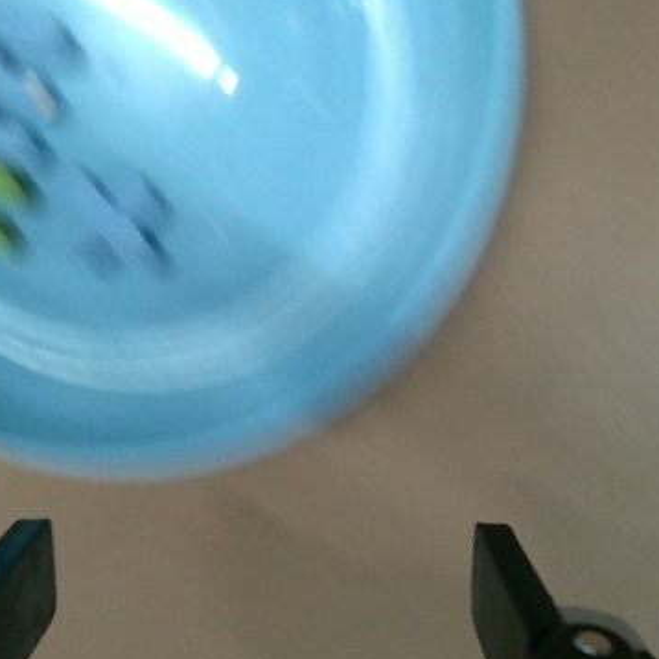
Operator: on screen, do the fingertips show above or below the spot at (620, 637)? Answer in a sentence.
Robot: In the picture, the fingertips are above the spot at (620, 637).
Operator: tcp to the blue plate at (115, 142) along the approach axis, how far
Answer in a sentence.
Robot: The forward offset of the blue plate at (115, 142) from the gripper's fingertips along the tool axis is 3.5 centimetres.
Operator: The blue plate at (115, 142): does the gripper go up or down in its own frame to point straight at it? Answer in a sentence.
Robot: To aim directly at the blue plate at (115, 142), the end effector must shift, in its own frame, up.
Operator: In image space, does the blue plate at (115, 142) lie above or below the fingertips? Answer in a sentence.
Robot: The blue plate at (115, 142) appears above the fingertips in the picture.
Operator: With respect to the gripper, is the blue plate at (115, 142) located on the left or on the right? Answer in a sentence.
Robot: Compared with the jaws, the blue plate at (115, 142) is off to the left.
